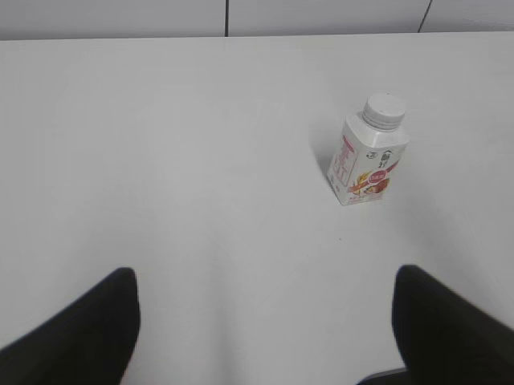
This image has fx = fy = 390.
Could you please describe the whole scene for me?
A small white bottle with a colourful printed label stands on a plain, pale surface, towards the upper right of the view. Two dark, blurry shapes, likely the gripper's fingers, reach in from the bottom corners. Dark lines run along the far edge of the surface.
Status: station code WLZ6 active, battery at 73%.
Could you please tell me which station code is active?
The station code is WLZ6.
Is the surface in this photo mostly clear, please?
Yes, the surface is mostly clear.
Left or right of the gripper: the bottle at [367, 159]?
I'm going with right.
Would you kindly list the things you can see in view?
I can see a small bottle with a printed label, a pale surface, and two dark gripper fingers.
